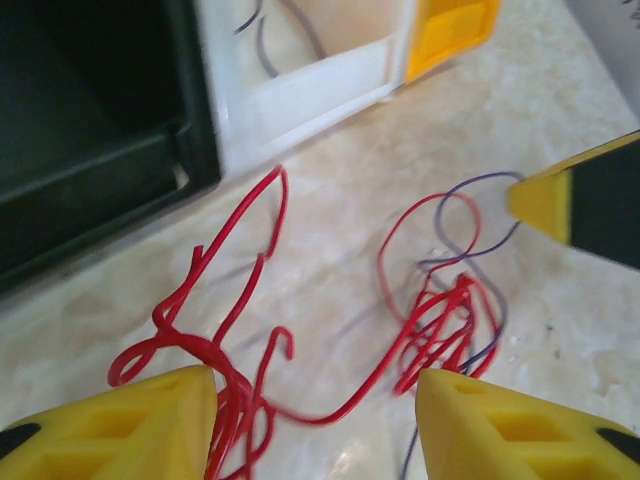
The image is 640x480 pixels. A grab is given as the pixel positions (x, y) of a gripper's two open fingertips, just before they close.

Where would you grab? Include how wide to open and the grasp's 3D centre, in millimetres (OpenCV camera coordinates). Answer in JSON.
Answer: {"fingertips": [[417, 252], [448, 366]], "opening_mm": 56, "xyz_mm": [58, 31, 191]}

